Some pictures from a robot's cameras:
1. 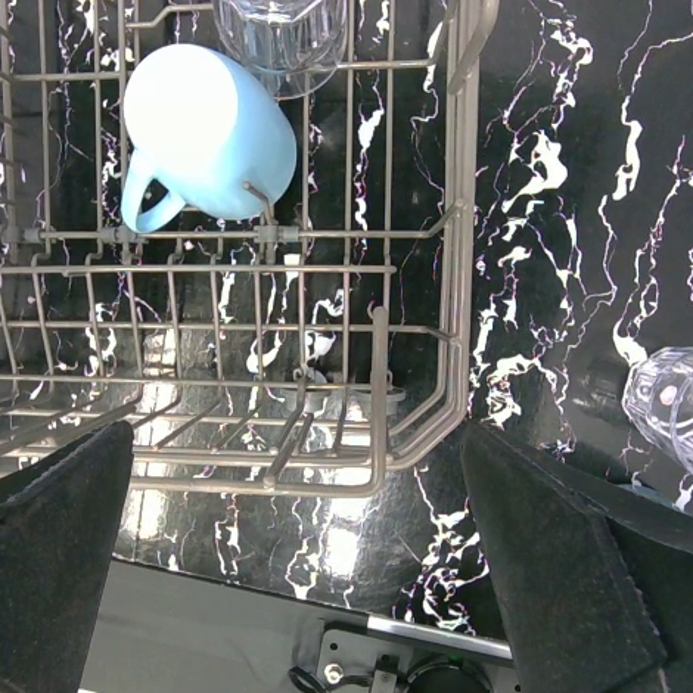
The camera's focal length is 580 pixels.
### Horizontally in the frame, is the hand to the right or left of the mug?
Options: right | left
right

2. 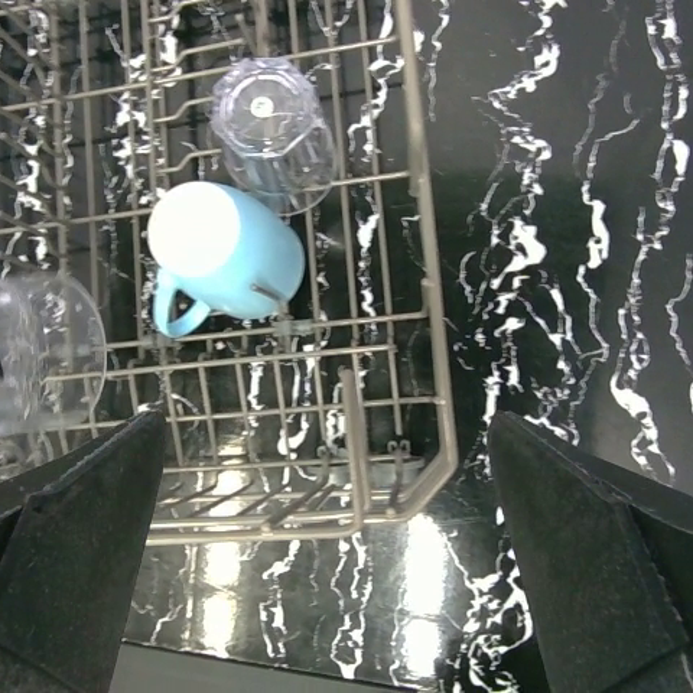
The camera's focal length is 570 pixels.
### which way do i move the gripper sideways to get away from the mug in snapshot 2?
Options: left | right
right

